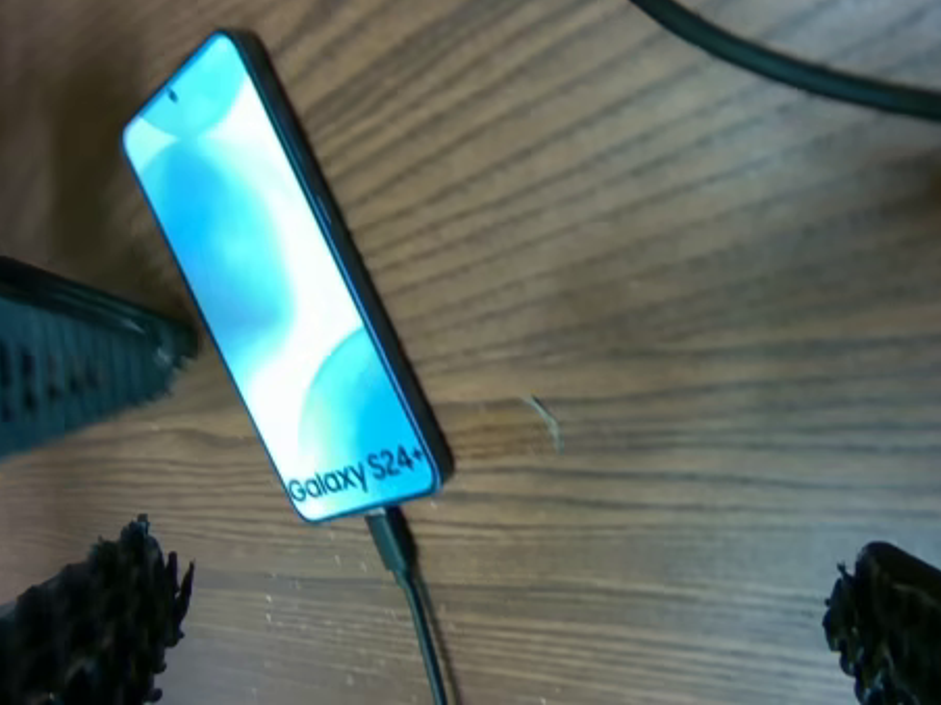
**Looking at this picture, how long is the phone @ <219, 154> (cm)?**
15.6 centimetres

